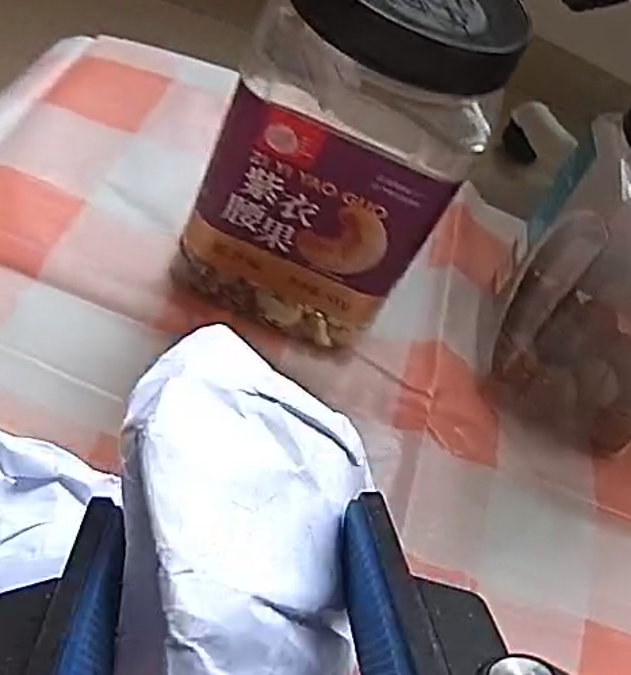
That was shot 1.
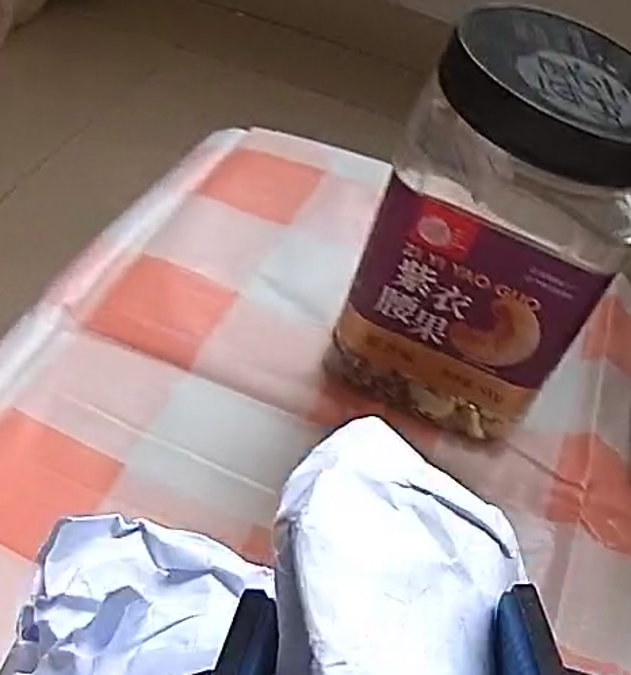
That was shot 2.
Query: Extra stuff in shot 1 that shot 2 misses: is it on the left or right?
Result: right
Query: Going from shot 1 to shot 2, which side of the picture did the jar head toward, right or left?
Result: right
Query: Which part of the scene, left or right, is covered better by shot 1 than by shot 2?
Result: right
